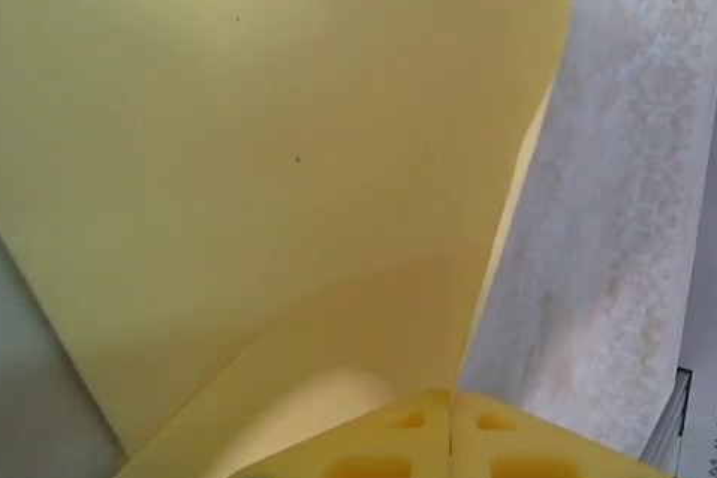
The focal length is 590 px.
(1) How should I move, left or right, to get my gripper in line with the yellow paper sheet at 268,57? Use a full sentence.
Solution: To reach the yellow paper sheet at 268,57, the hand has to go left.
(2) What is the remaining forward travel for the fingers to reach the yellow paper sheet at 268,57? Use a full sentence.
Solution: The along-axis distance from the fingertips to the yellow paper sheet at 268,57 works out to 1.9 cm.
